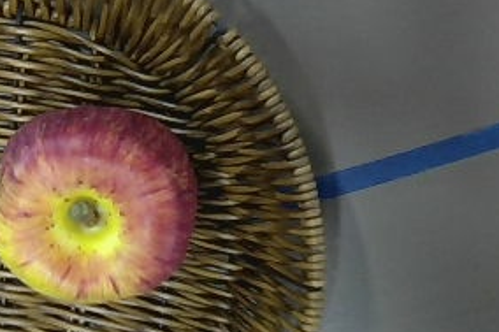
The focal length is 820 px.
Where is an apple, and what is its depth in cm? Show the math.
Pixel: (94, 197)
Edges: (92, 106), (92, 303)
Span in pixels = 303 - 106 = 197 px
Physical span: about 6.8 cm
Depth = focal length * physical span / span in pixels = 820 * 6.8 / 197 = 28.3 cm
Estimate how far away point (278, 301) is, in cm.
32.7
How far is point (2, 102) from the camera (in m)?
0.32
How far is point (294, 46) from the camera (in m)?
0.32
